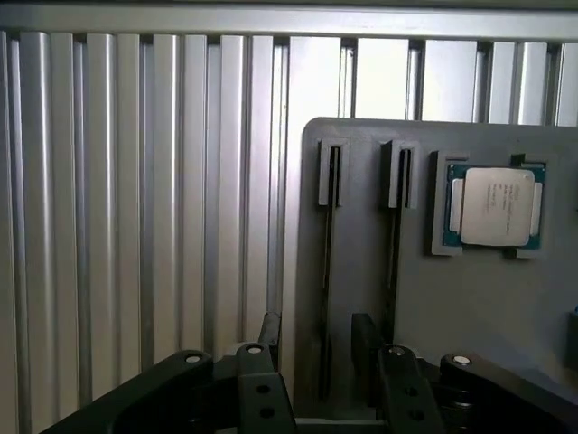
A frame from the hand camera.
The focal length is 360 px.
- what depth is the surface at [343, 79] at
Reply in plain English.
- Along the camera's viewing axis, the surface at [343, 79] is 21.1 centimeters out.
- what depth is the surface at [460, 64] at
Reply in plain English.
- Along the camera's viewing axis, the surface at [460, 64] is 20.7 centimeters out.
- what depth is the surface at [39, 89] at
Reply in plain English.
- Along the camera's viewing axis, the surface at [39, 89] is 21.4 centimeters out.
